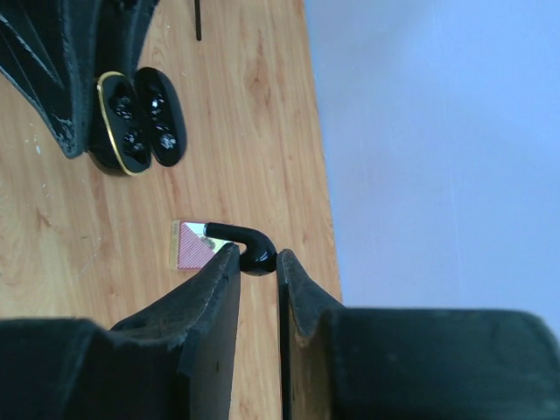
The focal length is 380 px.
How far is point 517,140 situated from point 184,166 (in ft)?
1.53

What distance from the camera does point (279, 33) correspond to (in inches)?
26.29

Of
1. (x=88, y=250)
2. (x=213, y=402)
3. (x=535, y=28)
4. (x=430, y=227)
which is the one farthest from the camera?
(x=430, y=227)

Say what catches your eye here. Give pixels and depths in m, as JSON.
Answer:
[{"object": "black earbud", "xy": [238, 236], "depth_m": 0.148}]

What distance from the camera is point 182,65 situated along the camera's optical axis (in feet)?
1.71

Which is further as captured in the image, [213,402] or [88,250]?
[88,250]

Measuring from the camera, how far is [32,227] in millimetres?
385

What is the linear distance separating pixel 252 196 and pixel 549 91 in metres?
0.43

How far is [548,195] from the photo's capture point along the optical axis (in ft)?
1.68

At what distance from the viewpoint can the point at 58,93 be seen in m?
0.18

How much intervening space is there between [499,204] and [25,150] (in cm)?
61.3

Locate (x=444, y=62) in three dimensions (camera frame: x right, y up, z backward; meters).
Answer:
(0.250, 0.225, -0.572)

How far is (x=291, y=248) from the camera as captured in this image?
669mm

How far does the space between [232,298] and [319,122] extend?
2.172ft

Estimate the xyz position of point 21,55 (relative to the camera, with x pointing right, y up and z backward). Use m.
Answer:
(-0.125, 0.075, -0.177)

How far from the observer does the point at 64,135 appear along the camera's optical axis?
19.2cm

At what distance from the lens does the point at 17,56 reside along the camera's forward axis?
0.18 meters

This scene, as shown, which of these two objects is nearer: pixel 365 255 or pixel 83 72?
pixel 83 72
